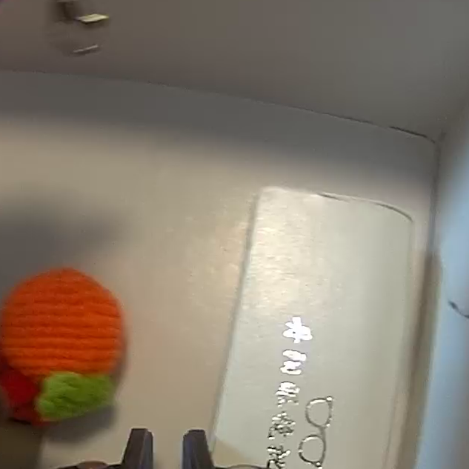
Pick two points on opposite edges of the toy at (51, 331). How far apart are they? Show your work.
True size ≈ 4.7 cm
Edge pixels: (33, 276), (79, 414)
Size in pixels = √((79 - 33)² + (414 - 276)²) = 145 px
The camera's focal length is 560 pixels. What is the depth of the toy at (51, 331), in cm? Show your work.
Depth = focal length · true size / size in pixels = 560 · 4.7 / 145 = 18.2 cm
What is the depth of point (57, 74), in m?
0.232
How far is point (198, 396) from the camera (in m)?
0.193
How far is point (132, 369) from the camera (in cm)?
19.8
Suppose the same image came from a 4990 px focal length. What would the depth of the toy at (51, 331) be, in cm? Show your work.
Depth = focal length · true size / size in pixels = 4990 · 4.7 / 145 = 161.7 cm
